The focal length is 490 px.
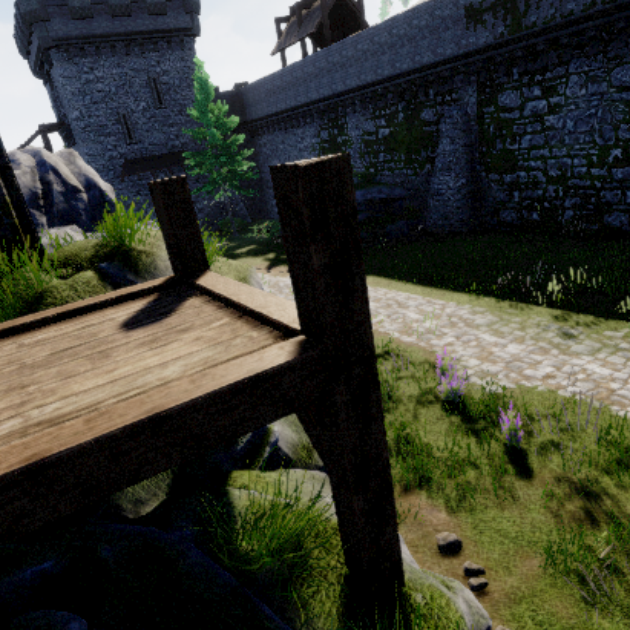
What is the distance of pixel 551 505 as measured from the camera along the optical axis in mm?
6620

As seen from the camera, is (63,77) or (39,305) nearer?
(39,305)

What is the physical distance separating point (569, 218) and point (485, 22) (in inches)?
349

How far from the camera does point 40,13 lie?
32.2 meters

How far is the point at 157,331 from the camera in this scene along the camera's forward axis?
4022mm

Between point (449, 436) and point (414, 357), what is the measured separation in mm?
3455

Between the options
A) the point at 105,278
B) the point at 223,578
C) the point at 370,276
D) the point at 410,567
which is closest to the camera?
the point at 223,578

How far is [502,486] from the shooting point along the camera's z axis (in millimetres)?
7115

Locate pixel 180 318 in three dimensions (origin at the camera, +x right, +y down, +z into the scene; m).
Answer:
(-1.18, 0.04, 4.28)

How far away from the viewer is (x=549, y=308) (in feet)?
44.2

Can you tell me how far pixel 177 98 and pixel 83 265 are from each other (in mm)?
36006

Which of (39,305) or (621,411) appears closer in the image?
(39,305)

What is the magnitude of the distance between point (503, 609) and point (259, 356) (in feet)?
14.9

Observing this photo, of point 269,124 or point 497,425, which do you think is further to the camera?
point 269,124

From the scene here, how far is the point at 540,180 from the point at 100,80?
29.9 meters

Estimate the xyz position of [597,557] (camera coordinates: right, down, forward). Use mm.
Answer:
(3259, 2813, 5489)

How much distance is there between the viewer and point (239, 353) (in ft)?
10.9

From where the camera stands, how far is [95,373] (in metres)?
3.37

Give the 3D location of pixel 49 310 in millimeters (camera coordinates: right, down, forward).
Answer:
(-2721, -28, 5021)

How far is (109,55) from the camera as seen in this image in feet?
116

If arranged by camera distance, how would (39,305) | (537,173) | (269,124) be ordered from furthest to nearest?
1. (269,124)
2. (537,173)
3. (39,305)

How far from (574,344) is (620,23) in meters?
12.8

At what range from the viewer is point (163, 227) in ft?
17.7
